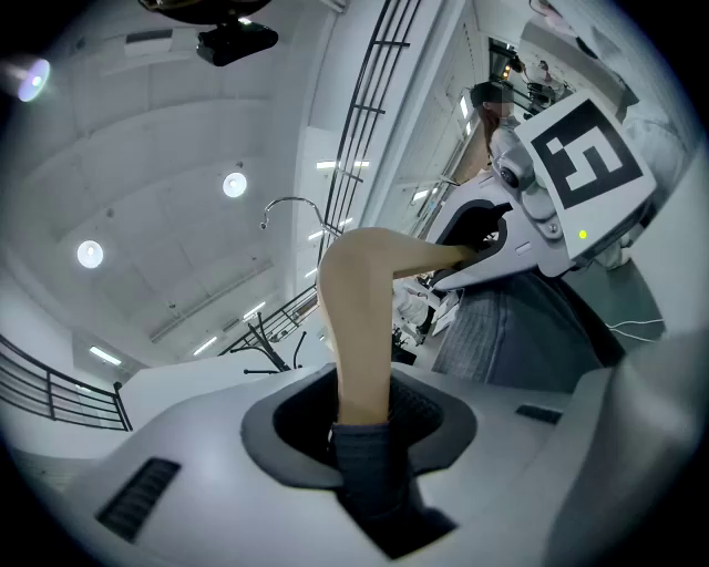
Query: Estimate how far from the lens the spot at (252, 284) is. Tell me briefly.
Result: 635 centimetres, roughly.
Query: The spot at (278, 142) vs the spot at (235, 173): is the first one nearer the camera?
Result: No
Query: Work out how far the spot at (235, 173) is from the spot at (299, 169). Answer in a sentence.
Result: They're about 228 centimetres apart.
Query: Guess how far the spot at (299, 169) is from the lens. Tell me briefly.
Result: 432 centimetres, roughly.
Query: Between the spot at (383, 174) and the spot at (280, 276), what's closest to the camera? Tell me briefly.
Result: the spot at (383, 174)
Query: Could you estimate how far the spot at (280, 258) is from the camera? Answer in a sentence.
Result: I'd say 691 centimetres.
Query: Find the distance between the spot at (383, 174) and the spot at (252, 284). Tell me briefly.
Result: Roughly 635 centimetres in a straight line.
